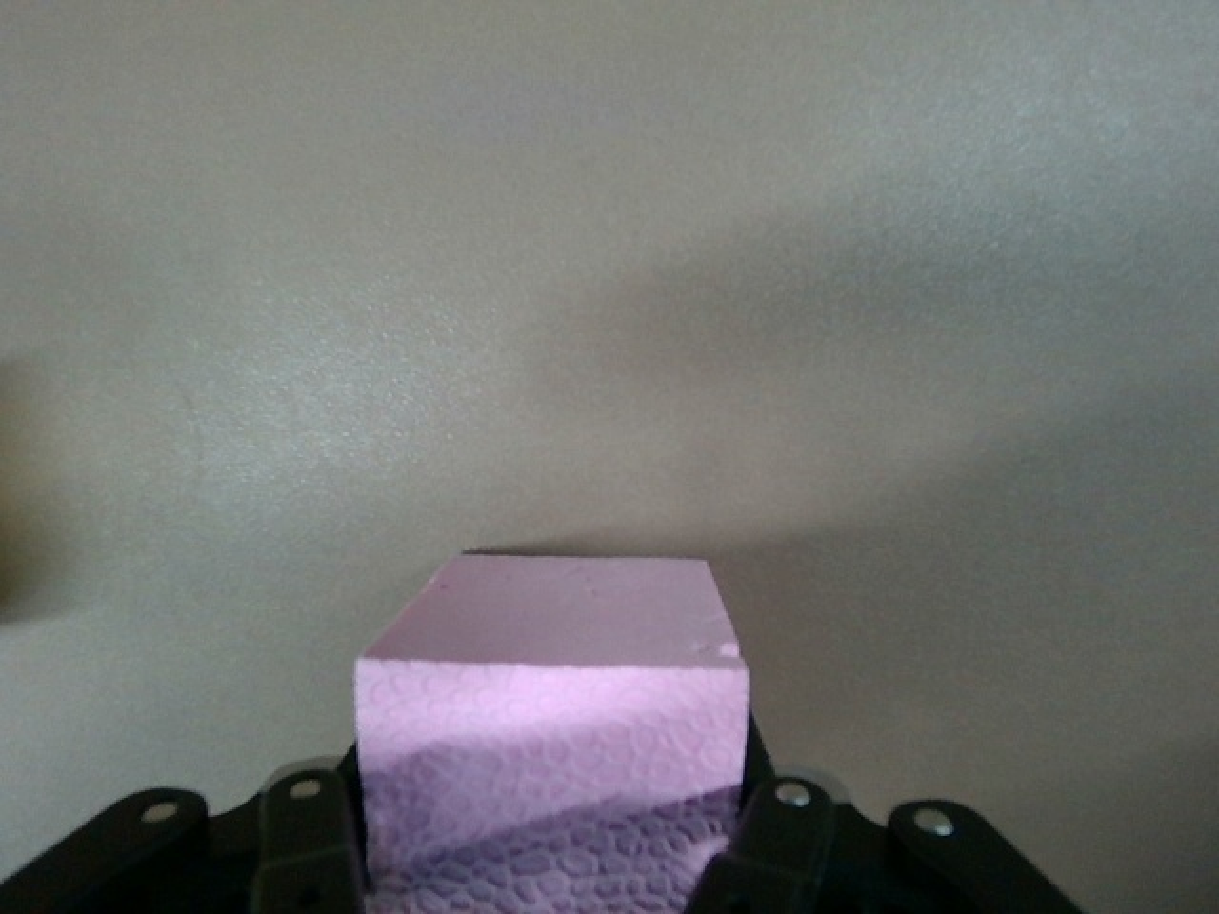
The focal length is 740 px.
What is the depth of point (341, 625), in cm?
18.1
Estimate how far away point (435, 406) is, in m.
0.171
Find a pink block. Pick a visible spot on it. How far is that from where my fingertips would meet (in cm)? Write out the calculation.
Where the fingertips would meet: at (569, 744), depth ≈ 16.4 cm
Pink block: at (553, 705), depth ≈ 11.2 cm
Forward = object depth − fingertip depth = 11.2 − 16.4 = -5.2 cm
Right of the fingertips ≈ 0.1 cm
Down from the fingertips ≈ -2.6 cm
Straight-line distance = √(forward² + right² + down²) = √((-5.2)² + 0.1² + (-2.6)²) = 5.8 cm
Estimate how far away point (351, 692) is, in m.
0.183
